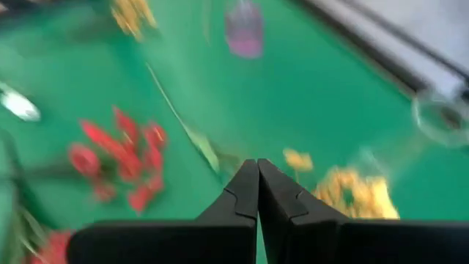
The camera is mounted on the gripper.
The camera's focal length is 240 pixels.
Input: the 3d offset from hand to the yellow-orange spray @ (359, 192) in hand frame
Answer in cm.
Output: right: 14.6, then down: 12.0, then forward: 15.2
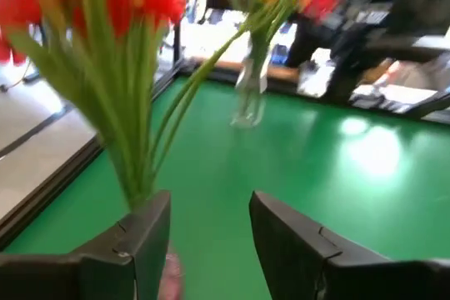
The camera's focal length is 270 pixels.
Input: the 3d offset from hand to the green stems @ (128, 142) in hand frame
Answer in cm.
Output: left: 4.7, then up: 0.5, then forward: 6.1
